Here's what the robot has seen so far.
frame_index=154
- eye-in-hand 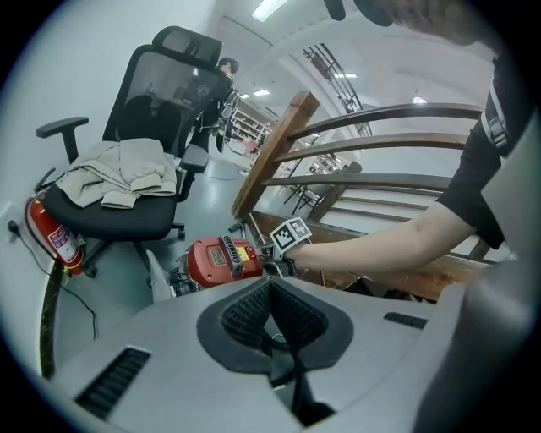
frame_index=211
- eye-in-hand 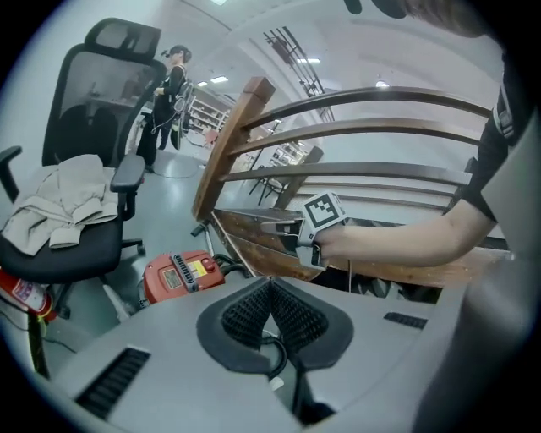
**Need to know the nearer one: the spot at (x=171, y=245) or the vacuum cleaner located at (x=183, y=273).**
the vacuum cleaner located at (x=183, y=273)

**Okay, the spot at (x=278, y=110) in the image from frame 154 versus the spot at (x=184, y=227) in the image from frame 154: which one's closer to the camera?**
the spot at (x=184, y=227) in the image from frame 154

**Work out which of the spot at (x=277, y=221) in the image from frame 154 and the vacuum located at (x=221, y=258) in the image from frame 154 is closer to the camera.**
the vacuum located at (x=221, y=258) in the image from frame 154

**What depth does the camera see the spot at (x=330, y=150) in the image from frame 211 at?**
approximately 1904 mm

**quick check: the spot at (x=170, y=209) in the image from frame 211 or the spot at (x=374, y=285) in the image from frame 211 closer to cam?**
the spot at (x=374, y=285) in the image from frame 211

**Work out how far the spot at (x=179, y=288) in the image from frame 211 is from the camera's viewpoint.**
approximately 302 mm

